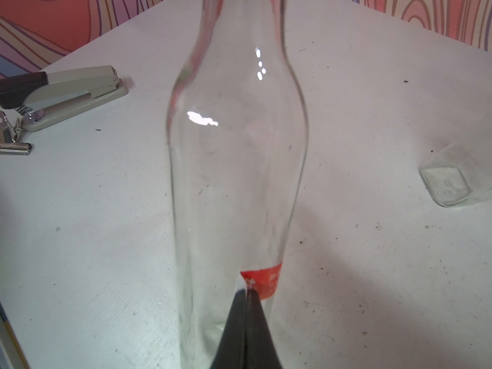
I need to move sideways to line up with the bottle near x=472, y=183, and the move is 0.270m right.
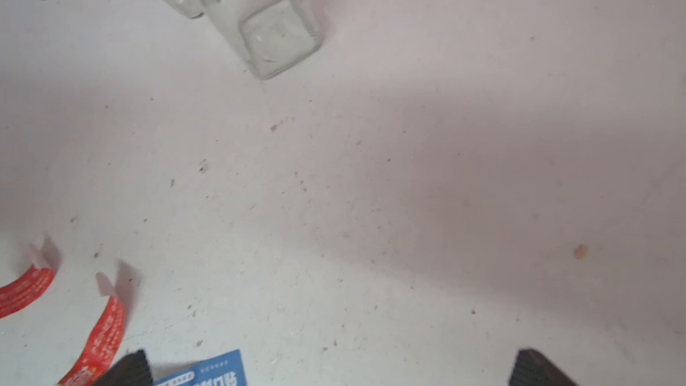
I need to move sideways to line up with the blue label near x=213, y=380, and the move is 0.071m left.
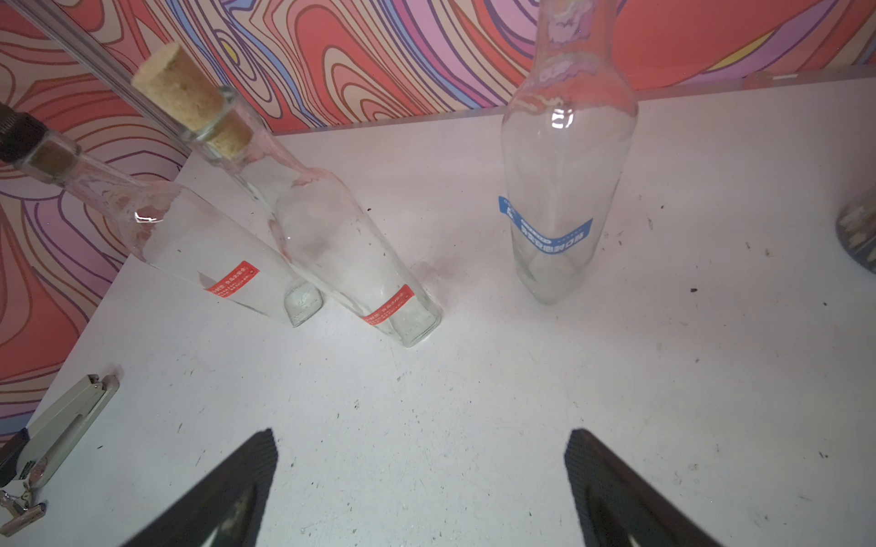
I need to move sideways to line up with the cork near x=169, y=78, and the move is 0.090m left.
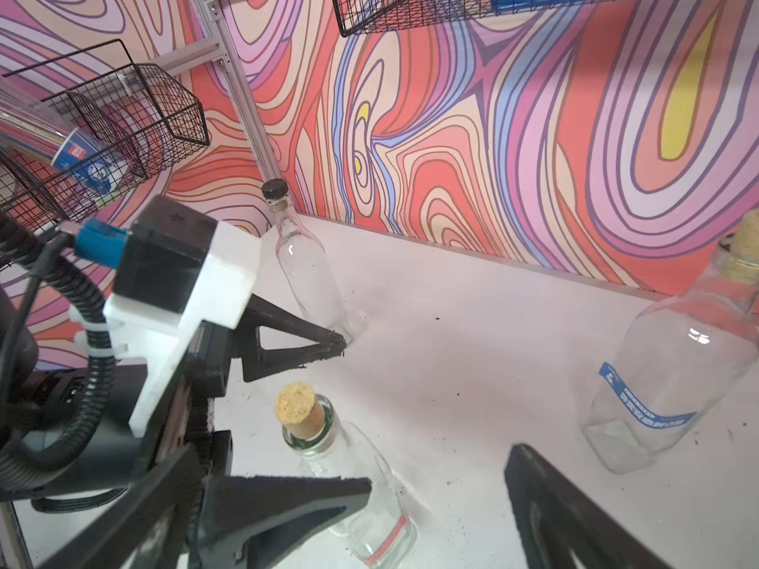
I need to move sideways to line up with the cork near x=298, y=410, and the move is 0.030m left.
